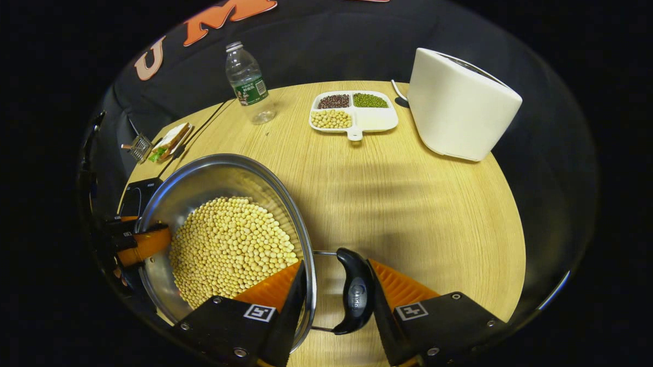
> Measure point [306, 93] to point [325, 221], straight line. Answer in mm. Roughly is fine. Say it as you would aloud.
Three hundred ninety-four millimetres
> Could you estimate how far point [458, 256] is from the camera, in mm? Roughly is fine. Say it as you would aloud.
One hundred forty-nine millimetres
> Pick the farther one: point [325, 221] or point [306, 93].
Point [306, 93]
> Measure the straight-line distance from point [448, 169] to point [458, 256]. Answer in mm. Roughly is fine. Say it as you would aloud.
One hundred forty-eight millimetres
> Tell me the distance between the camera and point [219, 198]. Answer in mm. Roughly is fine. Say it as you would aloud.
Two hundred twenty-two millimetres
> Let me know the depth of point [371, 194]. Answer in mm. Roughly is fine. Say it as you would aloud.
Two hundred fifteen millimetres
